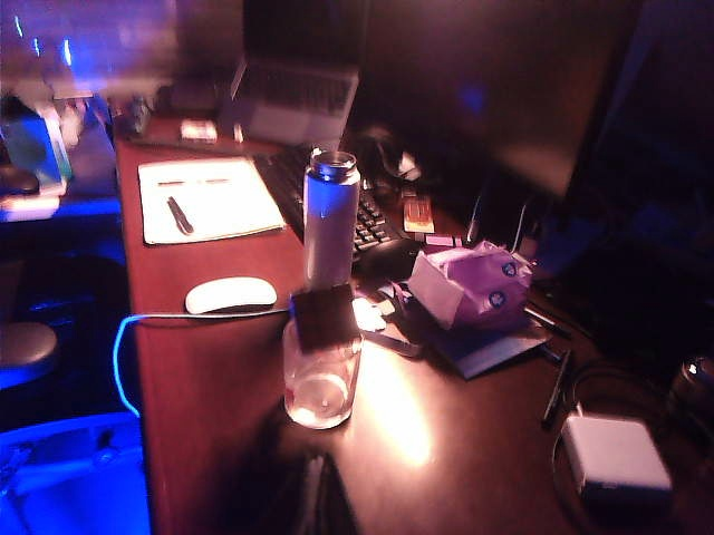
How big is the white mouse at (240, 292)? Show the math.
Actual size ≈ 11.3 cm
Endpoints: (185, 299), (273, 288)
Apparent size = √((273 - 185)² + (299 - 288)²) = 89 px
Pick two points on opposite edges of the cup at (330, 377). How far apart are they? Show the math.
Actual size ≈ 7.0 cm
Endpoints: (285, 371), (356, 382)
Apparent size = √((356 - 285)² + (382 - 371)²) = 72 px
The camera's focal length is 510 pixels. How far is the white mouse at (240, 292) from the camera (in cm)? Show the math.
Depth = focal length · actual size / apparent size = 510 · 11.3 / 89 = 64.8 cm
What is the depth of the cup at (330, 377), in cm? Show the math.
Depth = focal length · actual size / apparent size = 510 · 7.0 / 72 = 49.6 cm
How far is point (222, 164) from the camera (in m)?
1.054
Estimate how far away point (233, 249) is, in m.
0.795
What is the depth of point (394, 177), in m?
0.946
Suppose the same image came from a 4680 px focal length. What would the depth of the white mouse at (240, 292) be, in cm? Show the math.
Depth = focal length · actual size / apparent size = 4680 · 11.3 / 89 = 594.2 cm
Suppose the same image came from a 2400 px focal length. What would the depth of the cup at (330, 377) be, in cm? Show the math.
Depth = focal length · actual size / apparent size = 2400 · 7.0 / 72 = 233.3 cm
